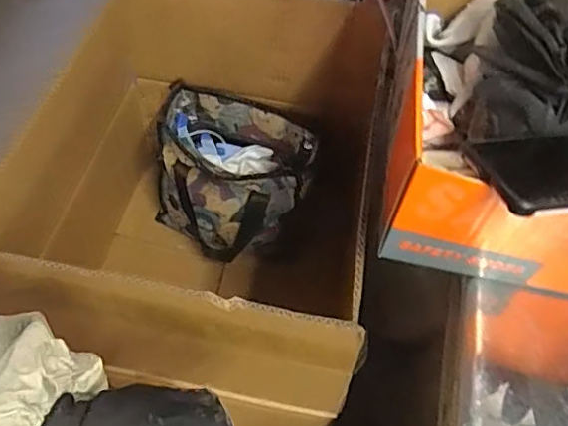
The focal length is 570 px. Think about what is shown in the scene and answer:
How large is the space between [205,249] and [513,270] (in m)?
0.614

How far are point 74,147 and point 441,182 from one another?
21.71 inches

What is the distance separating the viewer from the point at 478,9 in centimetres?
46.3

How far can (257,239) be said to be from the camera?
0.899 m

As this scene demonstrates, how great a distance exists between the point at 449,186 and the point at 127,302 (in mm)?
291

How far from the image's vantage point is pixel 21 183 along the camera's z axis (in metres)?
0.694

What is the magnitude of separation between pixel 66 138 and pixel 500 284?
0.559 m

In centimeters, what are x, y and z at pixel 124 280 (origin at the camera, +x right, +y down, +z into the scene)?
(-13.5, 5.7, 47.8)

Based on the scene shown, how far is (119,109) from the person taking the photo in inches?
33.85

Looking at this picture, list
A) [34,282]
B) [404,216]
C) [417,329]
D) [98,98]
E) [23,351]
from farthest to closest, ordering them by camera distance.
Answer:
[417,329] > [98,98] > [34,282] > [404,216] > [23,351]

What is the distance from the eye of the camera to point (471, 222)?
15.46 inches

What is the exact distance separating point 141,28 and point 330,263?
0.470m

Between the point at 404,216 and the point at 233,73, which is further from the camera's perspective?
the point at 233,73

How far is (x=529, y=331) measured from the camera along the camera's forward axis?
0.495m

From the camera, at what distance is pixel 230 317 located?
0.481m

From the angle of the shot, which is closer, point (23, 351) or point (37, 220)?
point (23, 351)

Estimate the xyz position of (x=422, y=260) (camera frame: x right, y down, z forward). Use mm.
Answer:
(106, 36, 451)

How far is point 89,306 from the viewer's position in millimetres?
528

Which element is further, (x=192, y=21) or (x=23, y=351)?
(x=192, y=21)

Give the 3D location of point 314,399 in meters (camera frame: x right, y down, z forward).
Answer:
(0.030, 0.189, 0.590)

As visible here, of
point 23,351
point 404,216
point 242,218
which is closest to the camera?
point 23,351

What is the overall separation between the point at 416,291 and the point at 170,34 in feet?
2.032

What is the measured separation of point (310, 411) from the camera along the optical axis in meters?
0.613
